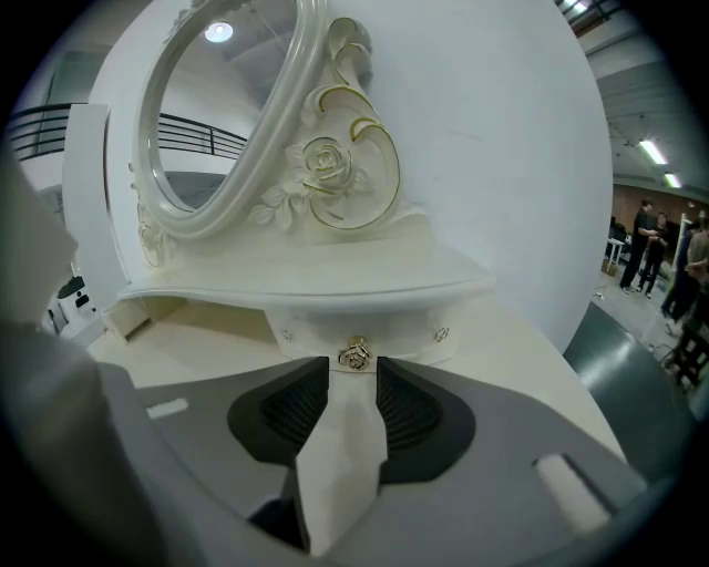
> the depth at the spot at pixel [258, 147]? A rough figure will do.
17cm
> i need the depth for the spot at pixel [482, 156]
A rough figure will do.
17cm
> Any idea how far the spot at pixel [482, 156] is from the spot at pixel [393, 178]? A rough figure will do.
14cm
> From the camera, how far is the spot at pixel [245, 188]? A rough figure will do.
19cm
